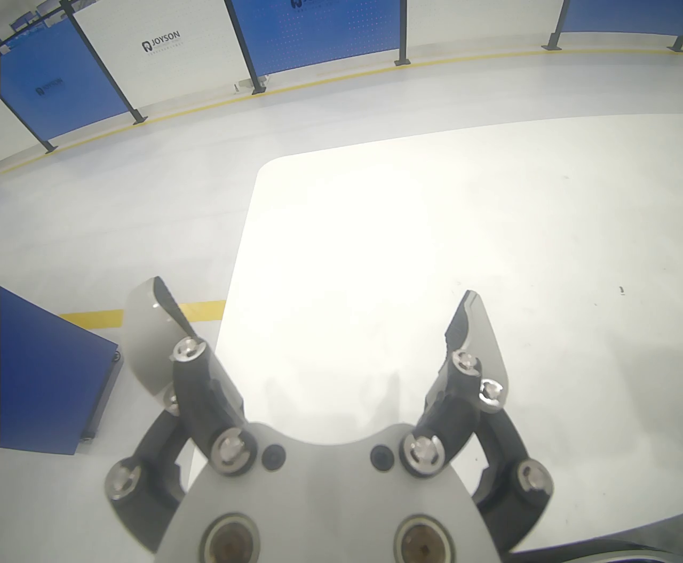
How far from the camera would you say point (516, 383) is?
0.781ft

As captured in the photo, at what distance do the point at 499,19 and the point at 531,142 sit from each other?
9.714 ft

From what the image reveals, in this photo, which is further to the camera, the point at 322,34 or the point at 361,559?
the point at 322,34

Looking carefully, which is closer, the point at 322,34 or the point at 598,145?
the point at 598,145

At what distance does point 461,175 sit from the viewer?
0.418m

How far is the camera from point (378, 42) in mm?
2292

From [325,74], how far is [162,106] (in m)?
1.904

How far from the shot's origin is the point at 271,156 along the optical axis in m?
1.868

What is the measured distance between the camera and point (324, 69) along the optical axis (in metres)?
2.518

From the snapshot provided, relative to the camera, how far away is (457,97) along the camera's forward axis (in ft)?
6.282

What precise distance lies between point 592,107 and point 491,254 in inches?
94.31

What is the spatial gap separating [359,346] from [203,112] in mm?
3321

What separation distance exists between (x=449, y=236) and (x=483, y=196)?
10.2cm

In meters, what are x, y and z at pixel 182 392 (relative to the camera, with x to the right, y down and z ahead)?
(-0.041, 0.030, 0.068)

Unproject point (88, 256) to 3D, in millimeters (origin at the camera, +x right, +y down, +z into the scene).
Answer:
(-1589, -163, 1587)

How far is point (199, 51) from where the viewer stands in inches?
91.91

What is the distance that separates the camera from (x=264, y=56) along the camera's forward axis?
2408mm

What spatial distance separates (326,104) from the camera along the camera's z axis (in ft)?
7.274

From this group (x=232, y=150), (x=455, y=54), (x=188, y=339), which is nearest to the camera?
(x=188, y=339)

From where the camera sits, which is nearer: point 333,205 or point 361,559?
point 361,559

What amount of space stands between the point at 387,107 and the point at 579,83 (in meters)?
1.569

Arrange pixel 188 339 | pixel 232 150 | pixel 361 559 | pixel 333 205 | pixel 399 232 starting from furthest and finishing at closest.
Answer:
pixel 232 150
pixel 333 205
pixel 399 232
pixel 188 339
pixel 361 559

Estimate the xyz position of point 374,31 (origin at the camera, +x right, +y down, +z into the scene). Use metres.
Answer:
(0.396, -2.292, 2.212)
